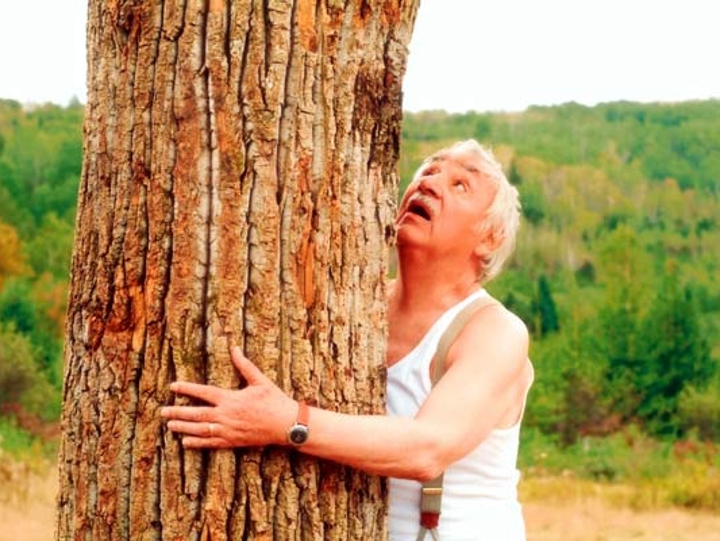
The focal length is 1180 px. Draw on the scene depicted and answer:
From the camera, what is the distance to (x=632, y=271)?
192 feet

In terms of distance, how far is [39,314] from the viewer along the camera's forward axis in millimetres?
45707

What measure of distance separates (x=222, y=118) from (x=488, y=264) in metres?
1.09

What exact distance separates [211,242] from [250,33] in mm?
472

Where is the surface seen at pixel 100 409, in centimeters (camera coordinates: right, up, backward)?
(-60, -32, -273)

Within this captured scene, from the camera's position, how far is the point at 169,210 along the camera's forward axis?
2637 millimetres

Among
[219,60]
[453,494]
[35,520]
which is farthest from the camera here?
[35,520]

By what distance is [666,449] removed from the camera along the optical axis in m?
33.5

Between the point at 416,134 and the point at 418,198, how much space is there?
7590 cm

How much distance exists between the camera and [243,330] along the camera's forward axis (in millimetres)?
2640

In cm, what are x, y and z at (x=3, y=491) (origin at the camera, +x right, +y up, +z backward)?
(-650, -403, -2146)

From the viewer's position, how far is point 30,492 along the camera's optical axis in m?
20.7

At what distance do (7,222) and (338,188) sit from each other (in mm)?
61993

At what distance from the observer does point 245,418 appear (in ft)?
8.52

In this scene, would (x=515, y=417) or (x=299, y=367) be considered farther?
(x=515, y=417)

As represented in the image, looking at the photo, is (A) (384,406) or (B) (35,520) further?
(B) (35,520)

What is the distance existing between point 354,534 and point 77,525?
0.65 metres

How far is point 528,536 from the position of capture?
18.7 meters

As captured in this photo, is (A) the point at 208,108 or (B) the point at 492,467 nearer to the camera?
(A) the point at 208,108

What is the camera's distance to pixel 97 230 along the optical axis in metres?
2.76

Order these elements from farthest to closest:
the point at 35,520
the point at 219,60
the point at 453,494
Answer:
1. the point at 35,520
2. the point at 453,494
3. the point at 219,60

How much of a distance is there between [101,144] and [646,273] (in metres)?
58.0

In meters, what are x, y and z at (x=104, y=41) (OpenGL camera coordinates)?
(-0.60, 0.54, -2.78)
